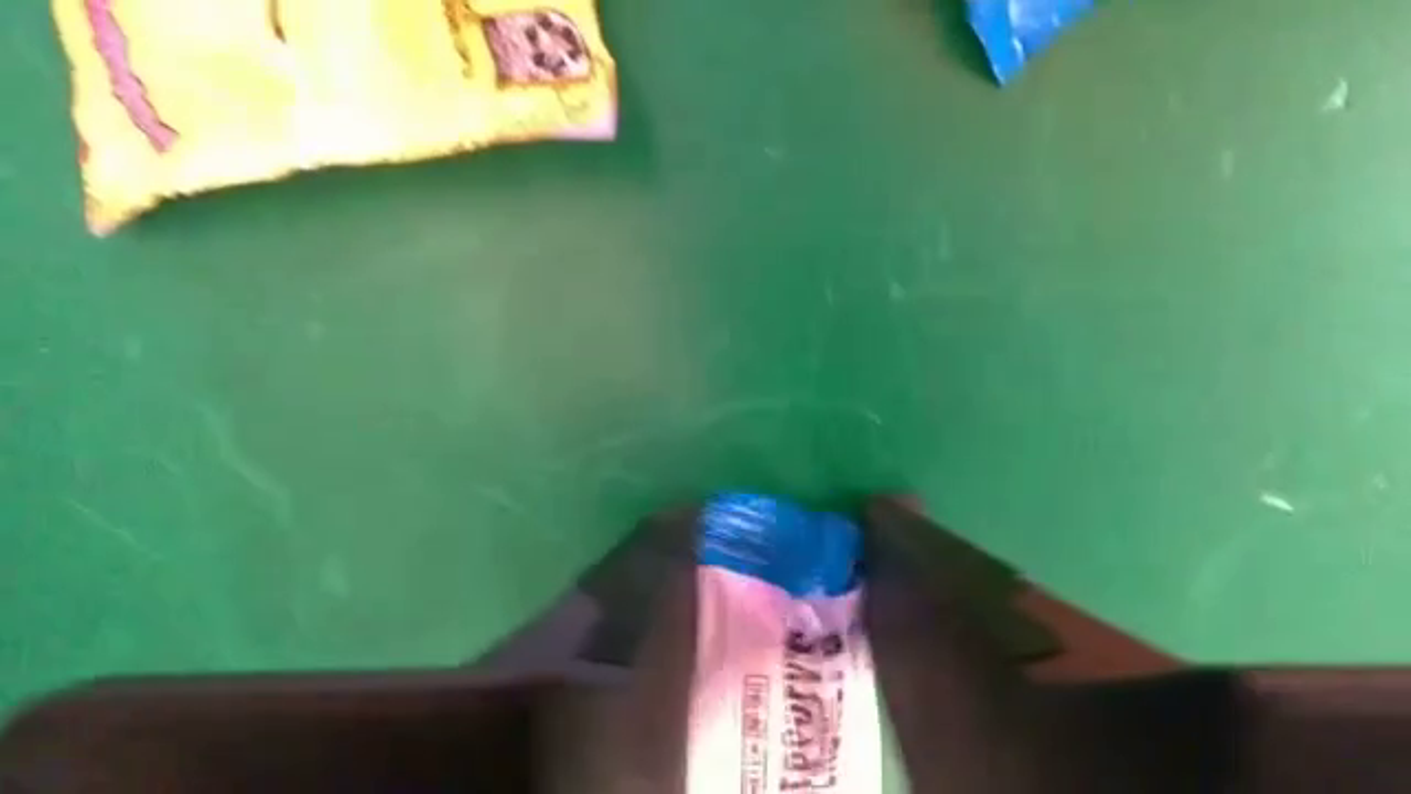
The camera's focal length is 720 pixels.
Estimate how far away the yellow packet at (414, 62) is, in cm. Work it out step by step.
Physical size ≈ 6.3 cm
Opposite edges: (75, 117), (600, 33)
Size in the image = sqrt((600 - 75)^2 + (117 - 33)^2) = 532 px
Distance from the camera = focal length * physical size / size in the image = 720 * 6.3 / 532 = 8.5 cm
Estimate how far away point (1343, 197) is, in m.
0.087
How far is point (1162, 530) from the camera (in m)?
0.093
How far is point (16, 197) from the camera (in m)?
0.092
